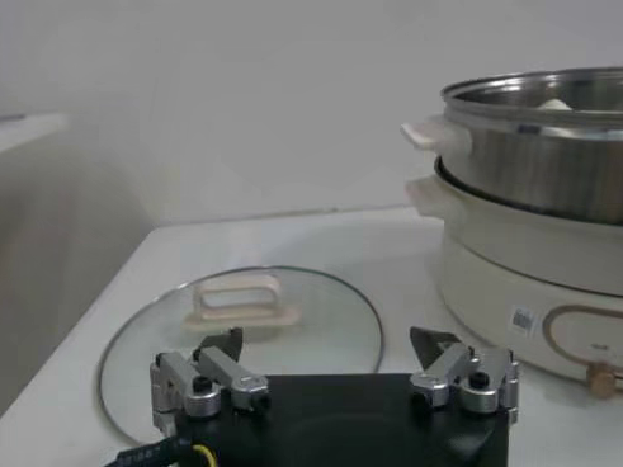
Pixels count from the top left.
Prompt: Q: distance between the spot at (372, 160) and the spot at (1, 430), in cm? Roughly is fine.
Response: approximately 59 cm

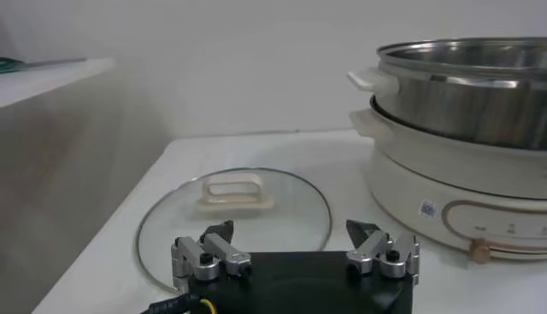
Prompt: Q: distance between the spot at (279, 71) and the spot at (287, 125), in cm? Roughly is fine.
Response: approximately 14 cm

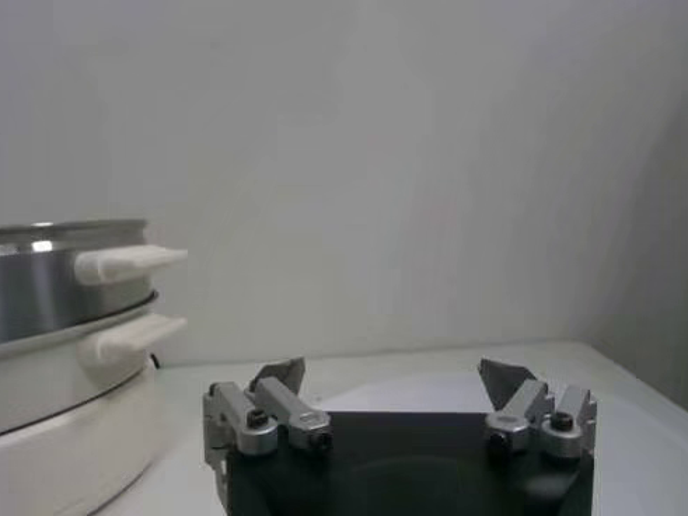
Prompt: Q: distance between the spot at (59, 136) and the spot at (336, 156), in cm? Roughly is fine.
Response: approximately 39 cm

